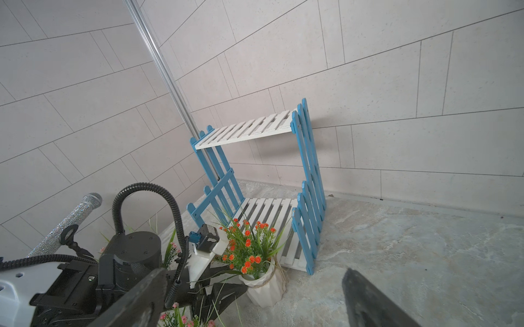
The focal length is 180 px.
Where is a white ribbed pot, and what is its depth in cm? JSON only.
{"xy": [264, 295], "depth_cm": 36.3}
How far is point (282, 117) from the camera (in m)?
0.400
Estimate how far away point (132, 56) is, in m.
0.732
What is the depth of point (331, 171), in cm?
56.5
